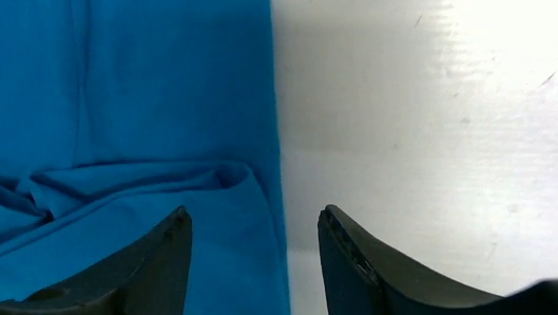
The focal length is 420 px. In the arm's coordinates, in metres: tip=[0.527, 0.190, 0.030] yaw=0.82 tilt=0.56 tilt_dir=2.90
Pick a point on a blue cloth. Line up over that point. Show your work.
Blue cloth: pixel (95, 73)
Where the gripper would land: (279, 172)
Error right in the image ~ -0.082 m
Error up in the image ~ 0.042 m
Image right, in the arm's axes = (cos(yaw), sin(yaw)) = (cos(0.82), sin(0.82)) = (0.682, 0.731)
Image up, in the arm's axes = (-sin(yaw), cos(yaw)) = (-0.731, 0.682)
Move = error right * image right + error up * image up = -0.082 * (0.682, 0.731) + 0.042 * (-0.731, 0.682) = (-0.087, -0.031) m
Target = tip + move = (0.527, 0.190) + (-0.087, -0.031) = (0.440, 0.159) m
Length of the move = sqrt((-0.087)**2 + (-0.031)**2) = 0.092 m
Lined up to begin with (within 0.02 m)? 0.092 >= 0.02, so no
